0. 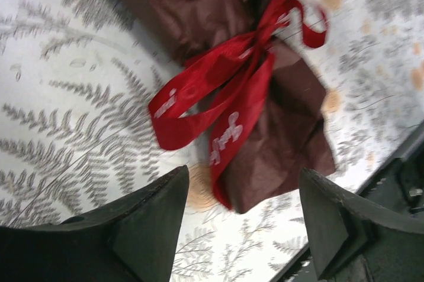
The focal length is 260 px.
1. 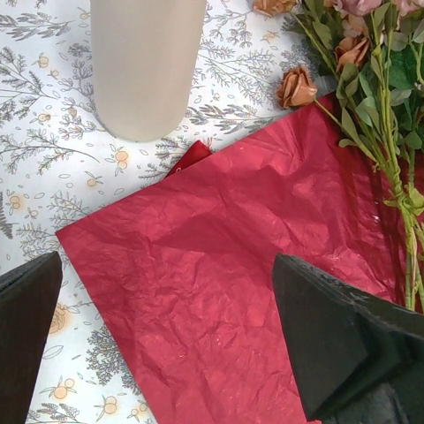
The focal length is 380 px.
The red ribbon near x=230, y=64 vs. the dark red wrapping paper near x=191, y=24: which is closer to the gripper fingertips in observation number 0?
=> red ribbon
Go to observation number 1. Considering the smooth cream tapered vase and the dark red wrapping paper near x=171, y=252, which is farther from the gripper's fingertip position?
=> dark red wrapping paper
